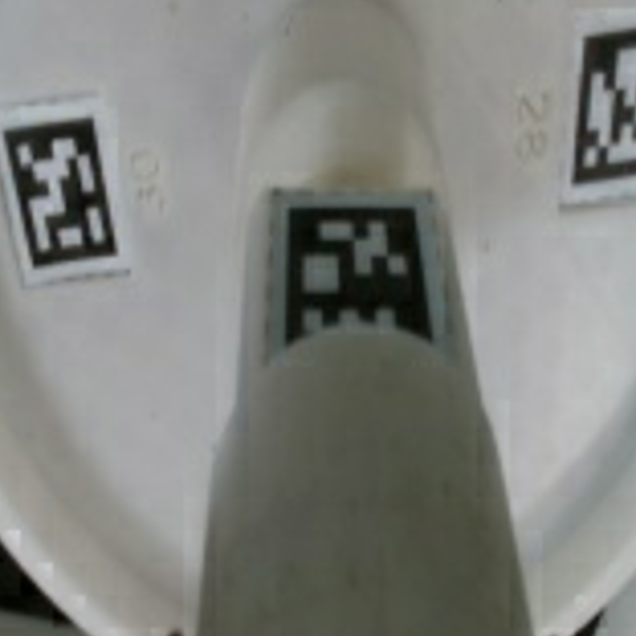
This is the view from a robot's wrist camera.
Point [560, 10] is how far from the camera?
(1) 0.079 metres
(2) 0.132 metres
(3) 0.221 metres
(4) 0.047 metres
(2) 0.132 metres
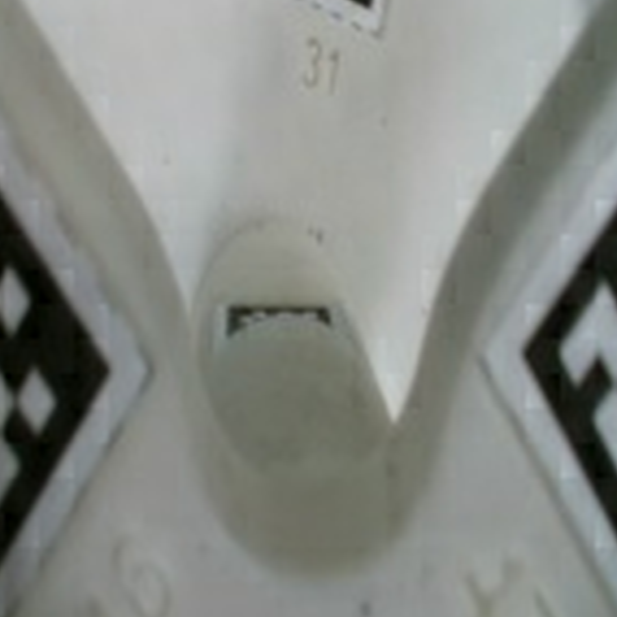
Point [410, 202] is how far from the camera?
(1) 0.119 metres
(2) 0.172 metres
(2) 0.172 metres
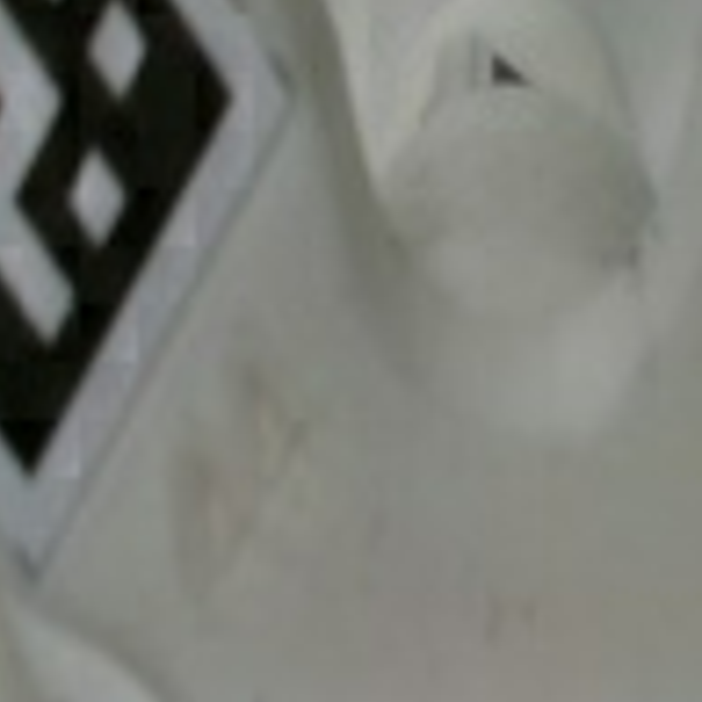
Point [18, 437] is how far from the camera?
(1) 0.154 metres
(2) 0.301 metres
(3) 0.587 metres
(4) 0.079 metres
(4) 0.079 metres
